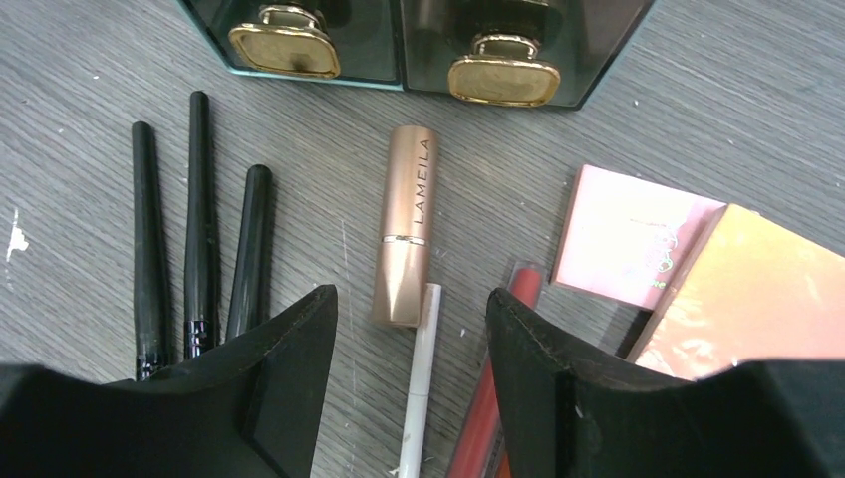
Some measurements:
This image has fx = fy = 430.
If the wrist camera rolled 180 degrees about its lens axis, on which side of the gold knob @ (283,45) would the pink palette @ (635,219) appear, left or right?
left
Which side of the gold knob @ (283,45) is the inner side, facing the pink palette @ (635,219), in the image, left or right?
right
